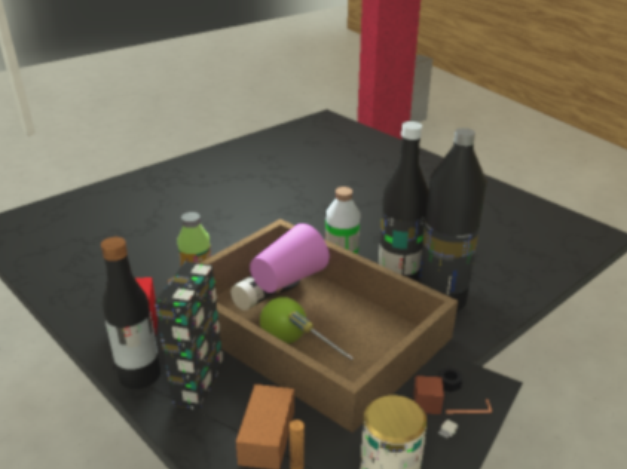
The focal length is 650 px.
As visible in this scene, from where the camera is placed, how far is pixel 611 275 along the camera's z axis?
2669 mm

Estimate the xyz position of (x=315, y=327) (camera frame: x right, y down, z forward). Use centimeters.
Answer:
(0.4, 15.2, 105.0)

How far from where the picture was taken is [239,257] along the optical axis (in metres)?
1.13

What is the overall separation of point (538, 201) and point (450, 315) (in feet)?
1.85

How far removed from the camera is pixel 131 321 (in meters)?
0.88

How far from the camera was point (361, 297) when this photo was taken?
1.12m

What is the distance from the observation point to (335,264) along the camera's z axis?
3.715ft

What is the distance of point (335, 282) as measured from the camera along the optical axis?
1.15 m

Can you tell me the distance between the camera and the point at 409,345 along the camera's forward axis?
2.975 ft

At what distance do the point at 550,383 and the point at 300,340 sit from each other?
4.646 feet

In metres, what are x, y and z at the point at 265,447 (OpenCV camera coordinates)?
(-0.060, 0.265, 0.794)

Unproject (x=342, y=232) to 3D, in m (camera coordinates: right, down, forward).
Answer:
(0.052, -0.004, 1.160)

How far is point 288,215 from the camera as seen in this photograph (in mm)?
1370

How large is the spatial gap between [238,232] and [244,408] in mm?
482

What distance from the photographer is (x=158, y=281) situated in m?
1.17

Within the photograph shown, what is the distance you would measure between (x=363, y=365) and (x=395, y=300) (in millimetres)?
143
